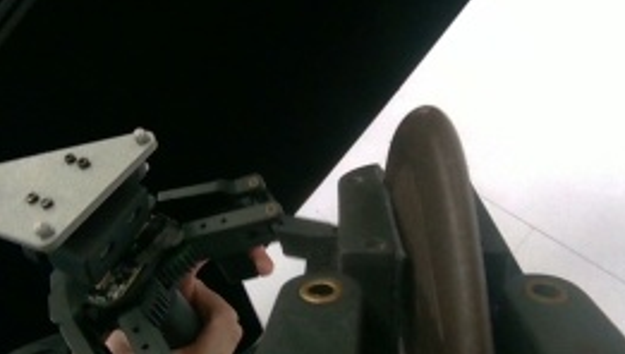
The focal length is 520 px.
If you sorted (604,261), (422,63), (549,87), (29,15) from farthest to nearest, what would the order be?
(29,15) → (422,63) → (549,87) → (604,261)

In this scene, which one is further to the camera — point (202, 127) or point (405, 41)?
point (405, 41)

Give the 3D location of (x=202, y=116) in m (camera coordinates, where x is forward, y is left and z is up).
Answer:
(1.104, 0.226, 0.127)

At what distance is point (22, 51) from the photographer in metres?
0.966

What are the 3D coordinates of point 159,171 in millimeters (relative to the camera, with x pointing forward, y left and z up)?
(1115, 317, 12)

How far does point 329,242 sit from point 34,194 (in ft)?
0.403

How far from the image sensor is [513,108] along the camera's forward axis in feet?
1.239

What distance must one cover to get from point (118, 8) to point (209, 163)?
0.350 metres

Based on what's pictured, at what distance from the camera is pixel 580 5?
0.384 metres

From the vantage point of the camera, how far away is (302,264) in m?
0.478

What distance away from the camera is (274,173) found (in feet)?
3.938

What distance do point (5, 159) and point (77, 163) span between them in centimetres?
91.0

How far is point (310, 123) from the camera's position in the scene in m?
1.184

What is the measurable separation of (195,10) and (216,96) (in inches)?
6.83

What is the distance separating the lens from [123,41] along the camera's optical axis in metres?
1.012

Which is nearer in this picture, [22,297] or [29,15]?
[29,15]

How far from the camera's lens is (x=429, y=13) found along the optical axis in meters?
1.184

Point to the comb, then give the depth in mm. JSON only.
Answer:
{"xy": [444, 293], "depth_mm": 71}
